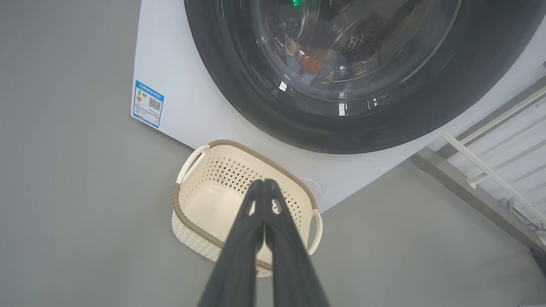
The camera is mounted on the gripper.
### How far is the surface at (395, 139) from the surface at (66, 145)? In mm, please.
In the real scene, the surface at (395, 139) and the surface at (66, 145) are separated by 647 mm, point to point.

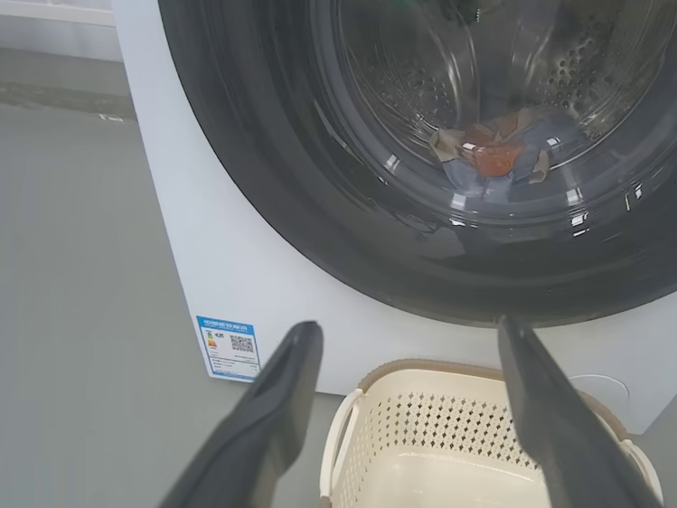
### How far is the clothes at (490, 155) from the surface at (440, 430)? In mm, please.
In the real scene, the clothes at (490, 155) and the surface at (440, 430) are separated by 330 mm, point to point.

